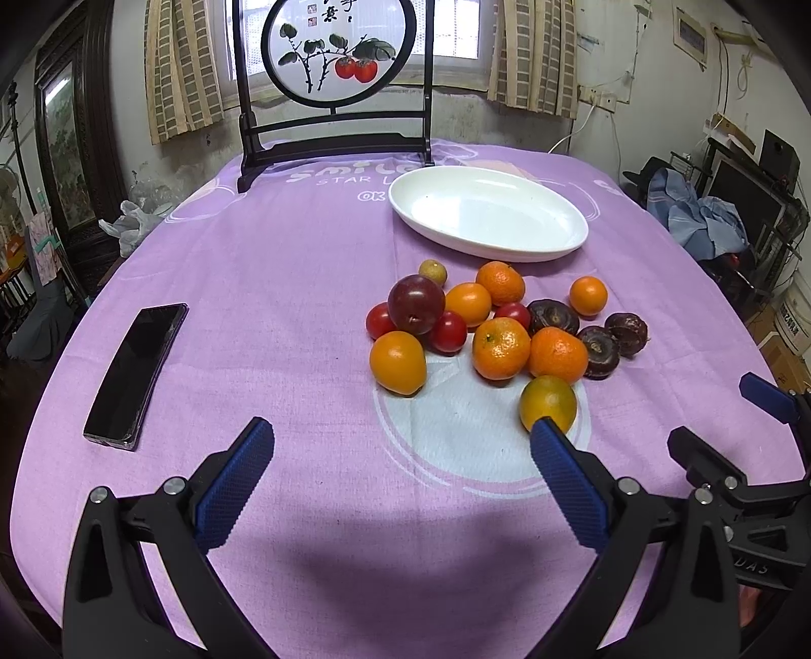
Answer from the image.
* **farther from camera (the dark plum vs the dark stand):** dark stand
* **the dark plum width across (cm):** 3.7
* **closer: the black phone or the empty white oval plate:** black phone
